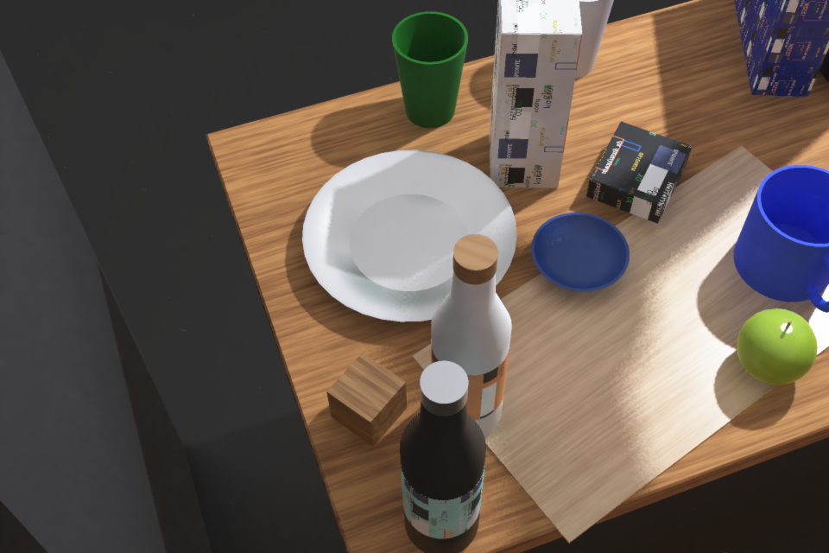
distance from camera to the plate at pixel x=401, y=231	0.98 metres.
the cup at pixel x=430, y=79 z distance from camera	0.99 metres.
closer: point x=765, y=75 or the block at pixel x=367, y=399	The block at pixel x=367, y=399.
